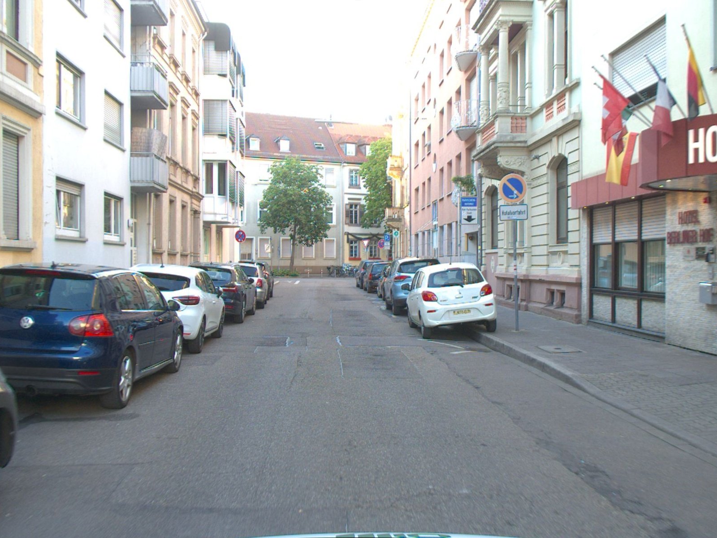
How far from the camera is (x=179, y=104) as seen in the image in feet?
97.7

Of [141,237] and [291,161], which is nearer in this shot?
[141,237]

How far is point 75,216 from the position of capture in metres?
18.2

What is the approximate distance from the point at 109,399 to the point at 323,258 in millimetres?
72194

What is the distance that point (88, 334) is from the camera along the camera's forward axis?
7188mm

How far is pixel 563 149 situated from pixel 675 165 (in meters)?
8.85

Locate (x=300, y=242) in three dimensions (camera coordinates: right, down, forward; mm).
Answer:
(-5883, -2618, 74124)

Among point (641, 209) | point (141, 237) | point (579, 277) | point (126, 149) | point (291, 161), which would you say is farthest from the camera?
point (291, 161)

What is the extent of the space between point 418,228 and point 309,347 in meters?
31.4

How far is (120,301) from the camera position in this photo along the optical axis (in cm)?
799

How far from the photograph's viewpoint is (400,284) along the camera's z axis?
849 inches

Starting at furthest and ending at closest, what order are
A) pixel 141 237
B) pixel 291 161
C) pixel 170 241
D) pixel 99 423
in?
pixel 291 161 > pixel 170 241 > pixel 141 237 > pixel 99 423

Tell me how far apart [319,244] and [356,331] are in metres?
62.8

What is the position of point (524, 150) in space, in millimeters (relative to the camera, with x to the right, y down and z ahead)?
(4724, -3216, 20614)

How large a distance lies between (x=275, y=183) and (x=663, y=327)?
61.8 meters

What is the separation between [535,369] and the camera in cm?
1114

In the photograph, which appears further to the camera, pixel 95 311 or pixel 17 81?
pixel 17 81

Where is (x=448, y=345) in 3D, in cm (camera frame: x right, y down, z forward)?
(176, 144, 1424)

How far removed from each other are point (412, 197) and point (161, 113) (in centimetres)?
2384

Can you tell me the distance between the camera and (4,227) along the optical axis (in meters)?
13.4

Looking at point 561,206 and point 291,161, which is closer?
point 561,206

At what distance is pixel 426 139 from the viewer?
41071 millimetres

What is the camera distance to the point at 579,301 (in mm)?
16793
